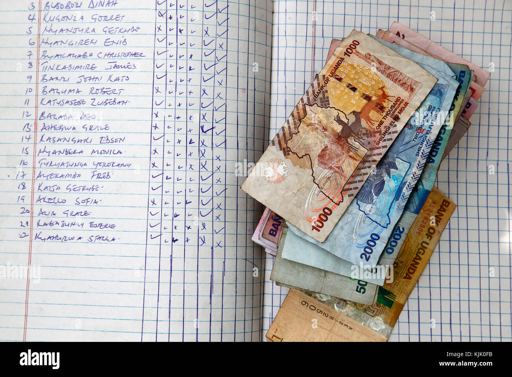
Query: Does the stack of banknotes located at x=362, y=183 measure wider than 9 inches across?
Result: No.
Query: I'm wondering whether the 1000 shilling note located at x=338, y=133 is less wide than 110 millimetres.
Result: Yes.
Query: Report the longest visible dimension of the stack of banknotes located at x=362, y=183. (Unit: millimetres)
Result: 217 millimetres.
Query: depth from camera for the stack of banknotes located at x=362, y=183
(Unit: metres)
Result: 0.272 metres.
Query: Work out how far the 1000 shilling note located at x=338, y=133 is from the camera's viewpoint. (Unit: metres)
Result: 0.273 metres.
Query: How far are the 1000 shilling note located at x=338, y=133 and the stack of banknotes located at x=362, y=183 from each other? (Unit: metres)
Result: 0.037 metres.
